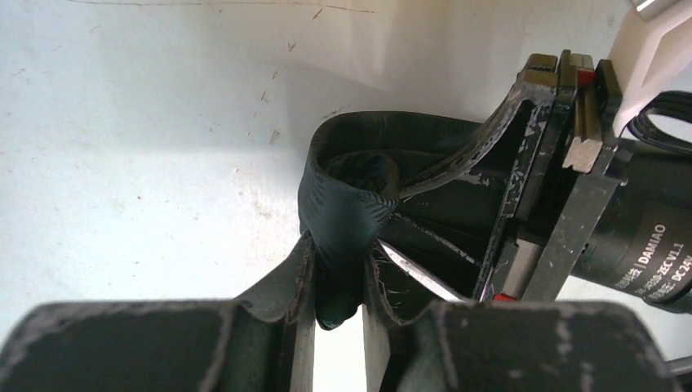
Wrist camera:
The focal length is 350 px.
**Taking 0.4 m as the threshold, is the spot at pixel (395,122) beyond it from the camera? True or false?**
false

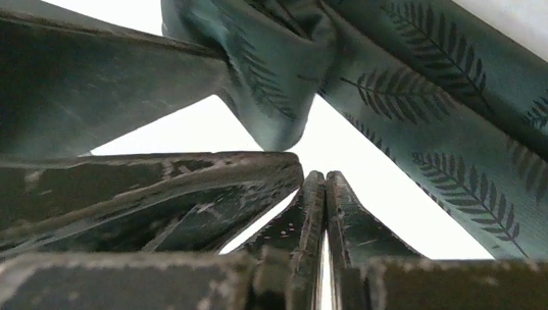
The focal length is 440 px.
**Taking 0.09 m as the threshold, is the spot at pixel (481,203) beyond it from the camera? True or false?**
true

